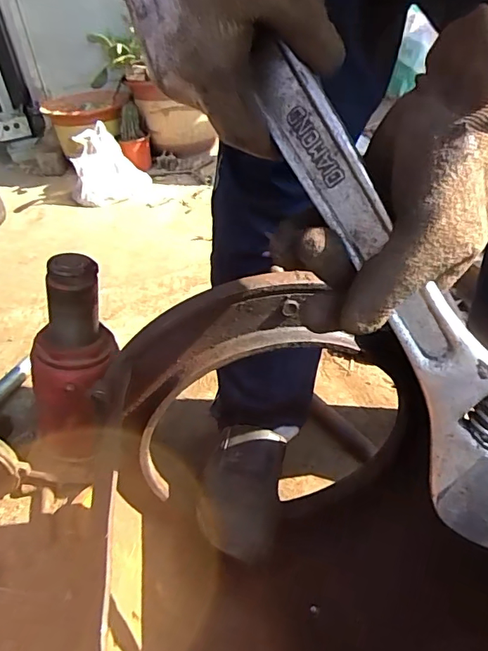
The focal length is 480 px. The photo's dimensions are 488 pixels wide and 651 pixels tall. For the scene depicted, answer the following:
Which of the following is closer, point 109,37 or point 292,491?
point 292,491

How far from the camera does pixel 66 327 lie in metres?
0.62

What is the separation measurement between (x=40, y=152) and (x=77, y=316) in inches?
52.75

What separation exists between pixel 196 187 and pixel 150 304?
2.061ft

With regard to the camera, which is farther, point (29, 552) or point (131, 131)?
point (131, 131)

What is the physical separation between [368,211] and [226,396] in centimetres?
38.7

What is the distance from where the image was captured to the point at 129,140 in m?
1.61

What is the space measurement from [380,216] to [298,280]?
0.16 metres

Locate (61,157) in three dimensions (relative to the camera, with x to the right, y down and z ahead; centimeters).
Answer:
(-65.7, -60.4, 172.8)

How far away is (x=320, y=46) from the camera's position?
255mm

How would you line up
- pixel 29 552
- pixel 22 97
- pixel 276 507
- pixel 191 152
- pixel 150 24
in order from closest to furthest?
pixel 150 24 → pixel 276 507 → pixel 29 552 → pixel 191 152 → pixel 22 97

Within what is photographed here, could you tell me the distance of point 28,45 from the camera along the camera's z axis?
1.79 meters

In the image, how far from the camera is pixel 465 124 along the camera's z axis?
8.83 inches

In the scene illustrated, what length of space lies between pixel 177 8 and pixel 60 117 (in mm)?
1630

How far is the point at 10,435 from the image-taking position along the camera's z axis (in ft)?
2.47

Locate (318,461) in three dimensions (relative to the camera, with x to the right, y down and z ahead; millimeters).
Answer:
(115, 211, 745)

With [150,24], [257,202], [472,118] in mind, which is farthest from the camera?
[257,202]

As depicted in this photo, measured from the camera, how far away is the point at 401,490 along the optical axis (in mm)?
551

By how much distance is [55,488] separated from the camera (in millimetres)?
742

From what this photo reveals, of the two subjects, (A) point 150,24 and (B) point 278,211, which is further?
(B) point 278,211

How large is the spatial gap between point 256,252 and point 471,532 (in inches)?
12.02

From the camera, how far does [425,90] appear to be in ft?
0.82

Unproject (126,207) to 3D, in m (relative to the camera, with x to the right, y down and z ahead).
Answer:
(-0.370, -0.372, 1.515)
